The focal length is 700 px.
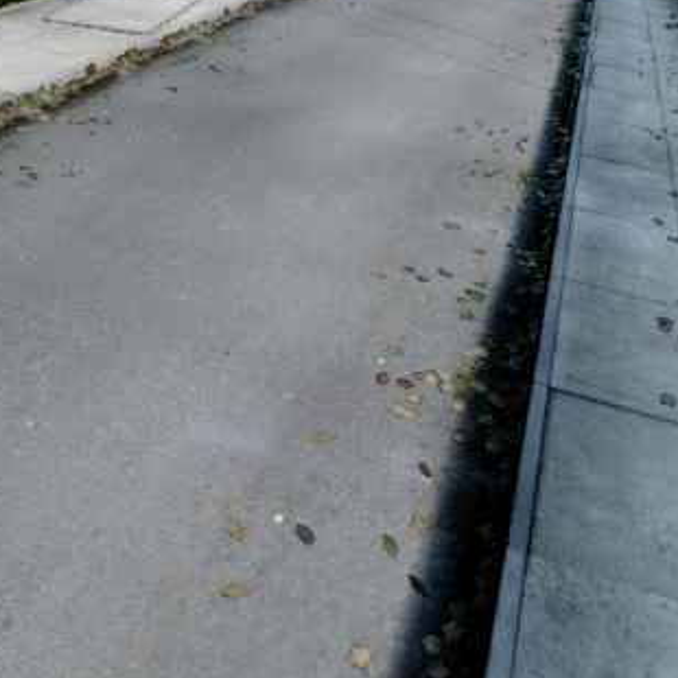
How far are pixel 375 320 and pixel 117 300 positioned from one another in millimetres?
2432

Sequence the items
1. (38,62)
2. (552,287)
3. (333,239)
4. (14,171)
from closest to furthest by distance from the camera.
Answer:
(552,287) → (333,239) → (14,171) → (38,62)

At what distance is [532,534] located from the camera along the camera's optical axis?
4674mm

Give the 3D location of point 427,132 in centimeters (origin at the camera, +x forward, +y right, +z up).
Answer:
(1082, 141, 326)

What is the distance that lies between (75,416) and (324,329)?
2296 mm

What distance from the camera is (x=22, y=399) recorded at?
18.1 ft

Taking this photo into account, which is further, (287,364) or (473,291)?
(473,291)

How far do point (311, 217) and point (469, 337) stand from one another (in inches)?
104

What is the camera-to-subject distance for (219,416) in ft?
18.3

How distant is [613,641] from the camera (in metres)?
4.12

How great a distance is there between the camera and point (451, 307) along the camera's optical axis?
7.06 metres

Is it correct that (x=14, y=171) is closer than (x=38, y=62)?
Yes

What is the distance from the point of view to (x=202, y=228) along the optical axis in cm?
782

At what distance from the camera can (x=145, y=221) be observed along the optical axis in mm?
7816

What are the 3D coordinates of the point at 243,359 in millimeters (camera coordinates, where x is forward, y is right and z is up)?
(6127, -813, -169)

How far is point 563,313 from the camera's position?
6800 mm

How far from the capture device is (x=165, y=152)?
929 centimetres

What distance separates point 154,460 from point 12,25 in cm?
1048

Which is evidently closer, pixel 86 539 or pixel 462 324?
pixel 86 539

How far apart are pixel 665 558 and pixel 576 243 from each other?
14.0ft

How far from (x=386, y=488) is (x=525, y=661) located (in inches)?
60.8

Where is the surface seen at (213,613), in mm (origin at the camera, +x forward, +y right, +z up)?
(4278, -742, -1632)

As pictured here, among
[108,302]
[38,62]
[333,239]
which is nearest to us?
[108,302]
